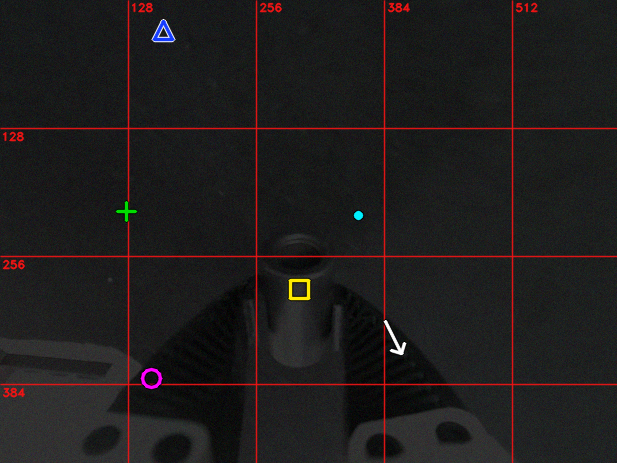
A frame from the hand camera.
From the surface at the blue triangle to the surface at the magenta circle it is 0.08 m.
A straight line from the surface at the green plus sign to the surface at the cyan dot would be 0.08 m long.
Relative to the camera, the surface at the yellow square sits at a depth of 0.11 m.
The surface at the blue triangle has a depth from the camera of 0.11 m.
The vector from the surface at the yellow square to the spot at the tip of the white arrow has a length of 0.03 m.
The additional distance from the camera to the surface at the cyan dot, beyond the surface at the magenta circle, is 0.05 m.
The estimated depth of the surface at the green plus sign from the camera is 0.15 m.
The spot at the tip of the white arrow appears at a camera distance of 0.10 m.
